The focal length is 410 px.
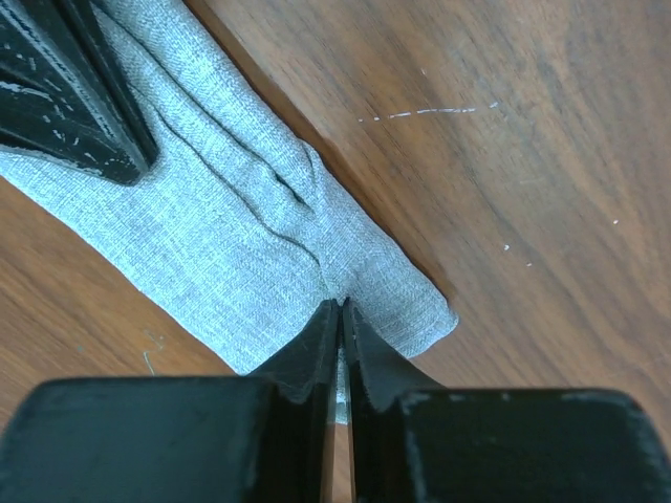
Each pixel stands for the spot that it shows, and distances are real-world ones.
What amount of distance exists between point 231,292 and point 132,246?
4.0 cm

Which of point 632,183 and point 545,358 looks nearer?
point 632,183

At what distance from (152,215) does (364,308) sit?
83mm

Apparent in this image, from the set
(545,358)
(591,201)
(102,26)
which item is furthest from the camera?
(545,358)

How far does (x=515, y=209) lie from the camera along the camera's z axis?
5.79 inches

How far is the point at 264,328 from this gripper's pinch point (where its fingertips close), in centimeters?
3.3

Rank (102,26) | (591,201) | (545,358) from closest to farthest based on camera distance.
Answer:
(102,26) < (591,201) < (545,358)

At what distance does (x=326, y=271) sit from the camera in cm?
14.5

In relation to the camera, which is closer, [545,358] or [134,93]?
[134,93]

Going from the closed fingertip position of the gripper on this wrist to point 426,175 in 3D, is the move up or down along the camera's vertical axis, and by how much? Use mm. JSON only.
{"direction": "up", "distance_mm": 47}

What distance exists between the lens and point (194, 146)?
5.36 inches

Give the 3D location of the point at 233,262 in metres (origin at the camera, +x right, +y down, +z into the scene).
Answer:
(-0.041, 0.002, 0.151)

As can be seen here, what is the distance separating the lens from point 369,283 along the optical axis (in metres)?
0.147

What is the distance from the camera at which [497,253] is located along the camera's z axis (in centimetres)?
15.6

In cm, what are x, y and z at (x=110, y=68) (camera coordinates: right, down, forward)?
(-6.6, -5.4, 11.5)

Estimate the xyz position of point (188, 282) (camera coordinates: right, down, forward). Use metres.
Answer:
(-0.059, 0.009, 0.156)

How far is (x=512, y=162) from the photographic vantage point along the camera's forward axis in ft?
0.457

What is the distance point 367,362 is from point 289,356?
0.057ft

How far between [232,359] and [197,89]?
0.335ft

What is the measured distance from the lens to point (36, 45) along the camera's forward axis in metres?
0.097

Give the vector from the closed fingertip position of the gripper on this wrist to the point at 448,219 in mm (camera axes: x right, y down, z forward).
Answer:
(40, -32, 2)

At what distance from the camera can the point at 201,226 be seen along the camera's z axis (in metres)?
0.148

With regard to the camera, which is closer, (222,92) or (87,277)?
(222,92)

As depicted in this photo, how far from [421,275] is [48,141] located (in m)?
0.128

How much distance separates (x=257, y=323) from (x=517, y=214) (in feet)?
0.345

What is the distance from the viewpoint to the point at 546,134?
133 millimetres

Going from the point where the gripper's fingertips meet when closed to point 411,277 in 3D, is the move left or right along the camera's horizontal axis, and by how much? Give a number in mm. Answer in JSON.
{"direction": "right", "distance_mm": 26}
